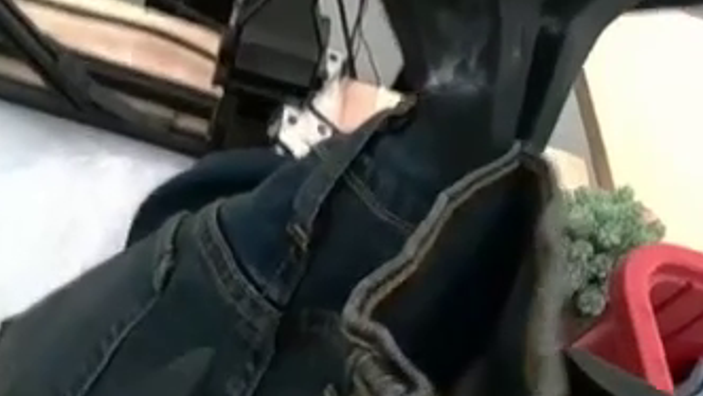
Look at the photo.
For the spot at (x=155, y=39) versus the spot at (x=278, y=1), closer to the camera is the spot at (x=278, y=1).
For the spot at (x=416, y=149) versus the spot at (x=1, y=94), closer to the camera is the spot at (x=416, y=149).
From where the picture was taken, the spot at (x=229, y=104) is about 61.0 centimetres away.
